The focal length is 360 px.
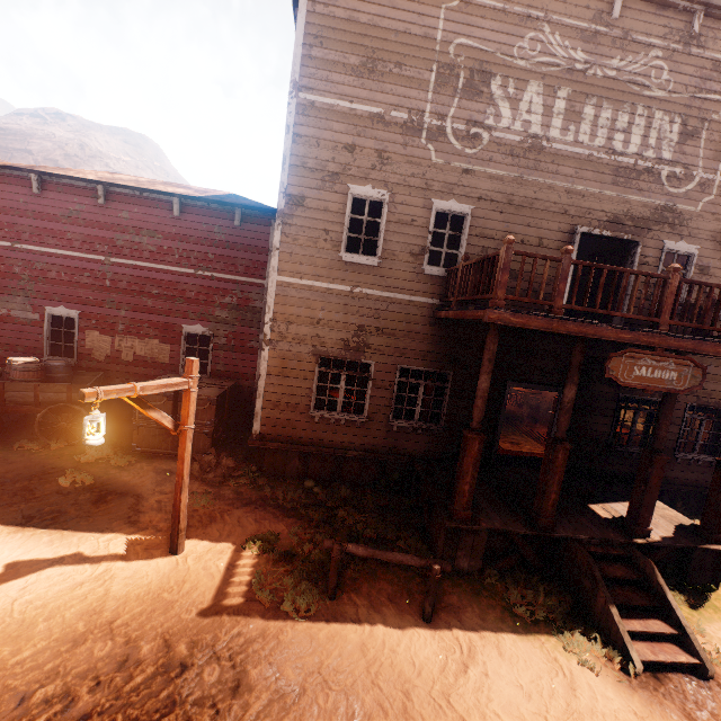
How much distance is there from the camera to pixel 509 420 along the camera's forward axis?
14.9m

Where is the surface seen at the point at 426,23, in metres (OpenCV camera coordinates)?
(1.46, -7.46, 7.97)

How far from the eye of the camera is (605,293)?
10.1 m

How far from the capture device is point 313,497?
8.64 meters

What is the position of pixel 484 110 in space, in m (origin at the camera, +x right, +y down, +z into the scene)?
(2.87, -5.76, 8.32)

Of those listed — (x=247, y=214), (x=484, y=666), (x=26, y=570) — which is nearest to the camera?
(x=484, y=666)

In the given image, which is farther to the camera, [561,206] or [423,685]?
[561,206]

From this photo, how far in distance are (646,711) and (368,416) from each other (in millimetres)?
6454

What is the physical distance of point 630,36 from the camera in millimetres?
8344

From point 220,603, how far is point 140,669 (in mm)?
1201

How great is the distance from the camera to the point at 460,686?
181 inches

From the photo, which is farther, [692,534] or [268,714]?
[692,534]

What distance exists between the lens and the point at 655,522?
7676mm

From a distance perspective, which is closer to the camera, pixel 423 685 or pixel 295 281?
pixel 423 685

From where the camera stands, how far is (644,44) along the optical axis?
8.41 m

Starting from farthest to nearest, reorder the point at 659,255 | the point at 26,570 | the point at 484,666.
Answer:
the point at 659,255, the point at 26,570, the point at 484,666

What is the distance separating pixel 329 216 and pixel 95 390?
19.6 feet

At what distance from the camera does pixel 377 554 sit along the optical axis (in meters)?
5.56

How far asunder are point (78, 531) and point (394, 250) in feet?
27.6

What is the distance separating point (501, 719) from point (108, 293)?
13096mm

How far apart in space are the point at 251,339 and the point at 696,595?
478 inches

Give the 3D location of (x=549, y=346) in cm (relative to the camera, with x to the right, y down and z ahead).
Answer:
(484, -36, 924)

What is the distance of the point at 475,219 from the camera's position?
8.66 meters
